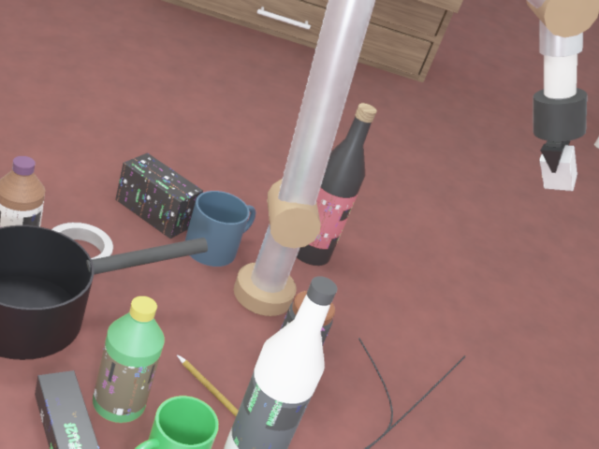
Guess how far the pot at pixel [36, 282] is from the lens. About 3.8 ft.
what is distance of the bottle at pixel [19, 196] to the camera About 3.7 ft.
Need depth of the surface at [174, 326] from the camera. About 3.9 ft.
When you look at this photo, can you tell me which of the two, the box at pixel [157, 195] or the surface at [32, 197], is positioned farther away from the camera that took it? The box at pixel [157, 195].
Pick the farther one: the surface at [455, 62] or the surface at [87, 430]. The surface at [455, 62].
